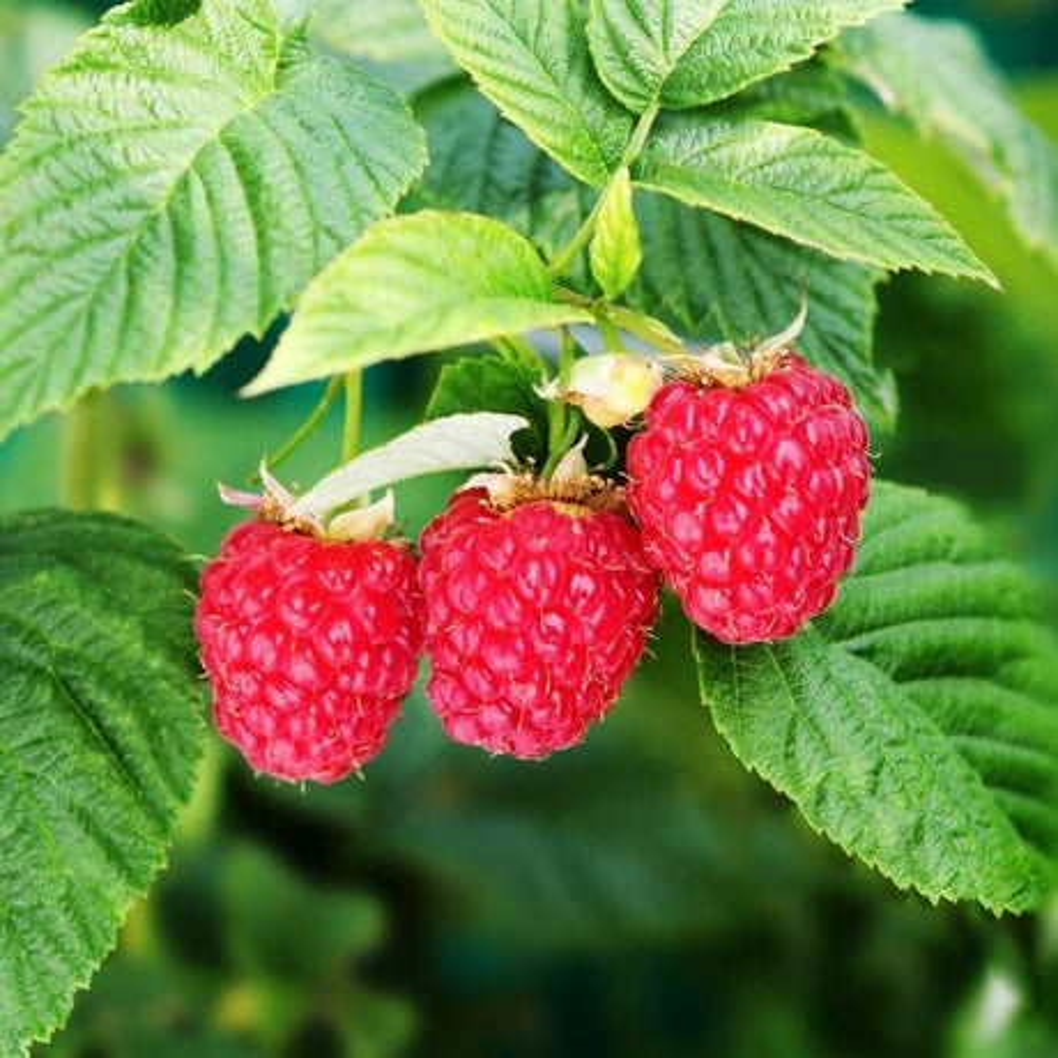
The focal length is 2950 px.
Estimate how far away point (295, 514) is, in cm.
25.6
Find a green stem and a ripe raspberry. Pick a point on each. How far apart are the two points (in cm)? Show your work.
Green stem: pixel (596, 208), depth ≈ 24.3 cm
Ripe raspberry: pixel (750, 495), depth ≈ 24.3 cm
Difference across the image ≈ 2.7 cm
Depth difference = 24.3 - 24.3 = 0.0 cm
Total distance = √(difference across the image² + depth difference²) = √(2.7² + 0.0²) = 2.7 cm
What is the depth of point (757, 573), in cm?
24.2
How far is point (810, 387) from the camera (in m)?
0.246
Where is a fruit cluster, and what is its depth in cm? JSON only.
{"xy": [541, 580], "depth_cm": 24.8}
